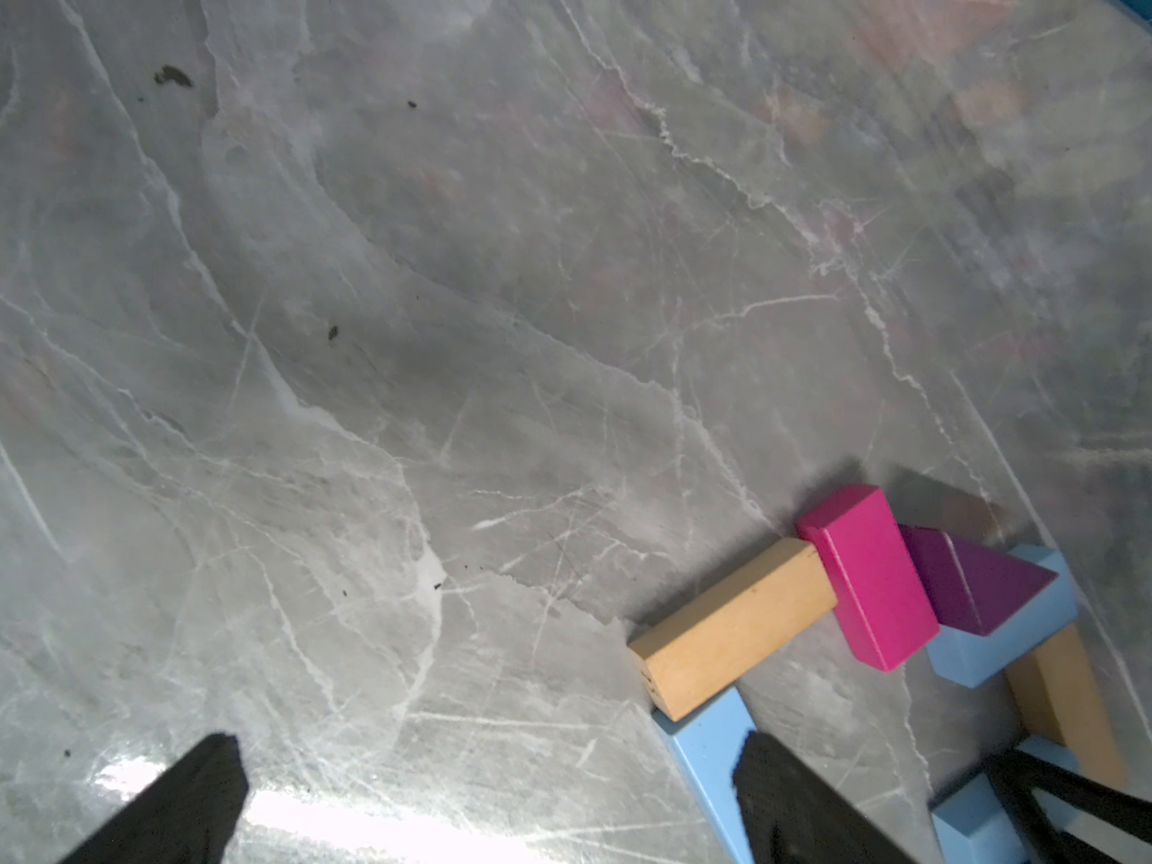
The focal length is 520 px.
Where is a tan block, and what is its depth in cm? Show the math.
Position in the image: (772, 596)
Opposite edges: (647, 686), (821, 564)
Span in the image = √((821 − 647)² + (686 − 564)²) = 213 px
Actual span ≈ 7.7 cm
Depth = focal length × actual span / span in the image = 520 × 7.7 / 213 = 18.8 cm
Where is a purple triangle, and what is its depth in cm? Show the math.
Position in the image: (978, 581)
Opposite edges: (952, 626), (980, 546)
Span in the image = √((980 − 952)² + (626 − 546)²) = 85 px
Actual span ≈ 3.0 cm
Depth = focal length × actual span / span in the image = 520 × 3.0 / 85 = 18.4 cm
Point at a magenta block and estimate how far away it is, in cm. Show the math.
Position in the image: (886, 615)
Opposite edges: (835, 592), (910, 559)
Span in the image = √((910 − 835)² + (592 − 559)²) = 82 px
Actual span ≈ 3.1 cm
Depth = focal length × actual span / span in the image = 520 × 3.1 / 82 = 19.7 cm
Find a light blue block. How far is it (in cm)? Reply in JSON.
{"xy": [705, 738], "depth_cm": 17.9}
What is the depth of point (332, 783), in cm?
16.8
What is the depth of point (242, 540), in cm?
16.1
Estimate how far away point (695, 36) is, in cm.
19.0
